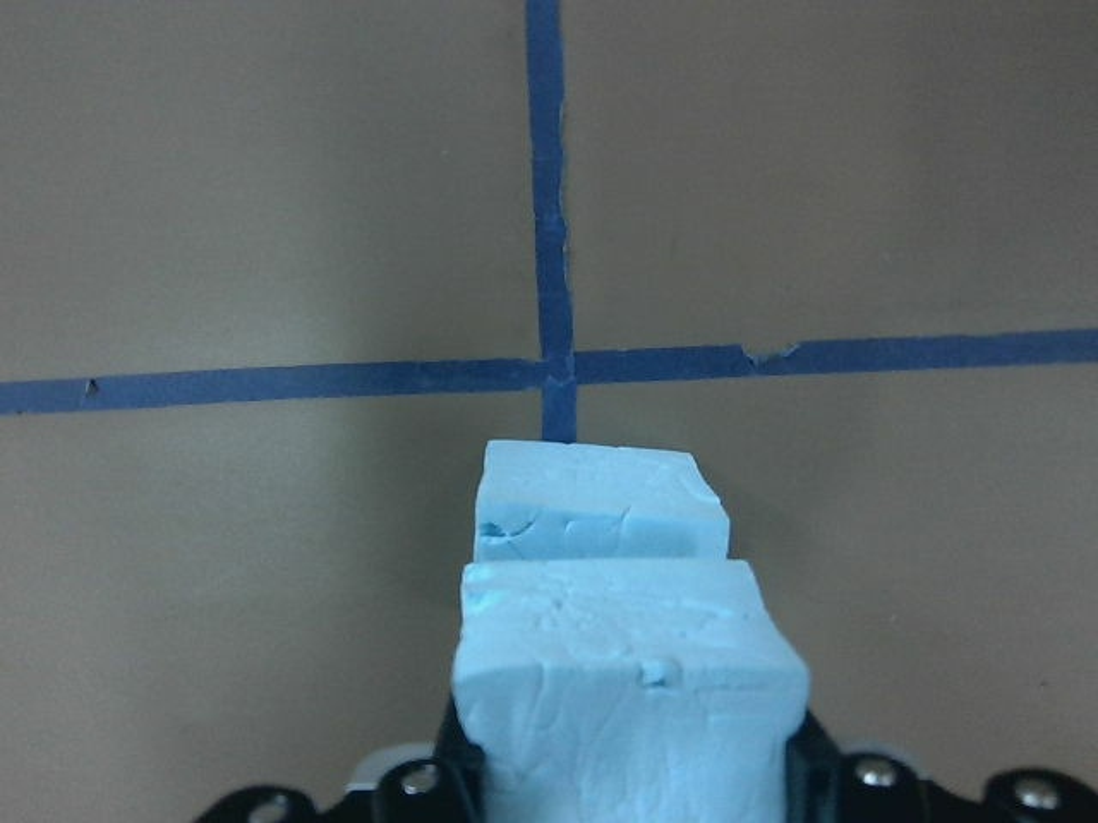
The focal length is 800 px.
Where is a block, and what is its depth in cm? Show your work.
Position in the image: (555, 501)
Opposite edges: (477, 500), (719, 500)
Span in pixels = 719 - 477 = 242 px
Physical span: about 5.9 cm
Depth = focal length * physical span / span in pixels = 800 * 5.9 / 242 = 19.5 cm
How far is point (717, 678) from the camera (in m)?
0.127
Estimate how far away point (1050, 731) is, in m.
0.257
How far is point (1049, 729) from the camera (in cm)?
25.7
